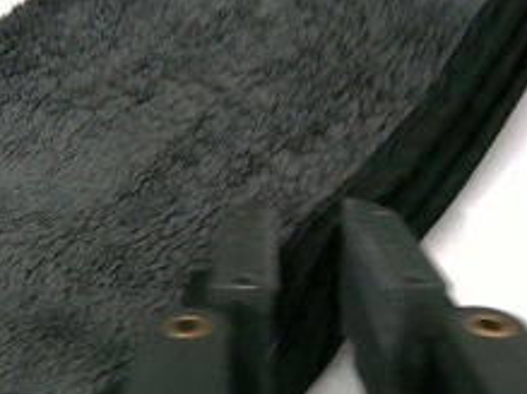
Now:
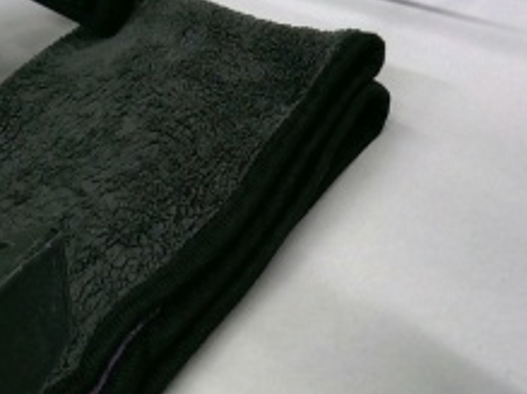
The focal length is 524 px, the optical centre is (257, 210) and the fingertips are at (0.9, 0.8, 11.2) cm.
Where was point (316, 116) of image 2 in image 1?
out of view
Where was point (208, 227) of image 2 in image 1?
[405, 125]
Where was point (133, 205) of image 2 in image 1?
[297, 101]
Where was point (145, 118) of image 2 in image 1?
out of view
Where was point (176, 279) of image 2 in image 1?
[375, 189]
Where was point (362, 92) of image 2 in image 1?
out of view
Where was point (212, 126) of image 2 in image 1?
[385, 1]
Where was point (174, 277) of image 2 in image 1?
[371, 187]
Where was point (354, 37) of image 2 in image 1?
out of view
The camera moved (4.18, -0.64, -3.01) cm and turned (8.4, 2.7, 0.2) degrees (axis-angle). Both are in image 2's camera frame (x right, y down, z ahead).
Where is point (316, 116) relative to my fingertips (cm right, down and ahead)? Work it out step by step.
In image 1: out of view, so can't triangulate
Depth by eye ≈ 16.6 cm
Right of the camera = (x - centre x) * depth / focal length = (316 - 257) * 16.6 / 524 = 1.9 cm
Down from the camera = (y - centre y) * depth / focal length = (116 - 210) * 16.6 / 524 = -3.0 cm
Offset = (right, down, depth) - fingertips = (1.9, -3.0, 16.6) - (0.9, 0.8, 11.2) = (1.0, -3.8, 5.4) cm
Between the fingers? no
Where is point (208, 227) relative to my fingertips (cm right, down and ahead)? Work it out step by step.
In image 1: (405, 125)
Lens distortion: small
Corrected for the turn = (405, 125) rotated by (-8.4, -2.7, -0.2) degrees = (377, 203)
Parallax in x = 377 - 208 = 169 px
Pixels from centre = 377 - 257 = 120 px
Depth = (focal length * move right - pixels from centre * move ahead) / parallax = (524 * 4.18 - 120 * (-3.01)) / 169 = (2190.32 - (-361.2)) / 169 = 2551.52 / 169 = 15.1 cm
Right of the camera = (x - centre x) * depth / focal length = (208 - 257) * 15.1 / 524 = -1.4 cm
Down from the camera = (y - centre y) * depth / focal length = (227 - 210) * 15.1 / 524 = 0.5 cm
Offset = (right, down, depth) - fingertips = (-1.4, 0.5, 15.1) - (0.9, 0.8, 11.2) = (-2.3, -0.3, 3.9) cm
Between the fingers? no
